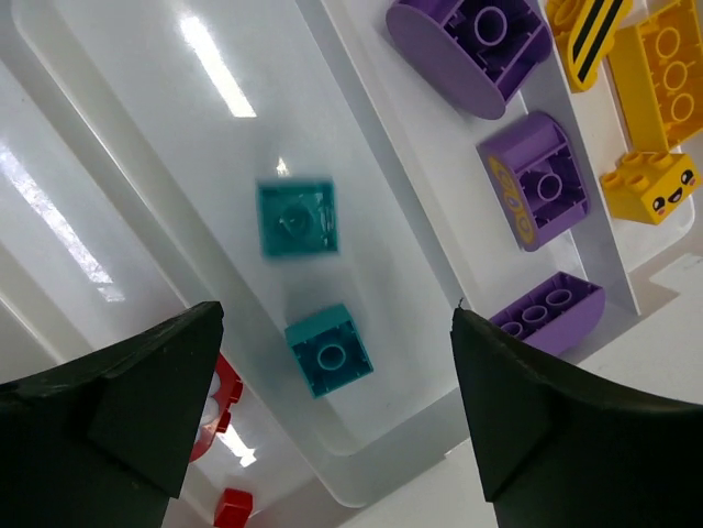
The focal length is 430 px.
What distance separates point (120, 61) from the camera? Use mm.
Maybe 169 mm.
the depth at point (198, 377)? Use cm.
Somewhere near 12.9 cm.
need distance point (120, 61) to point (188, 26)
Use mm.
Somewhere around 30 mm.
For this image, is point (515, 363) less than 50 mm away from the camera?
no
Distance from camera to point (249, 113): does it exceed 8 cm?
yes
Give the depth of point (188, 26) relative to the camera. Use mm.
Depth: 171 mm.
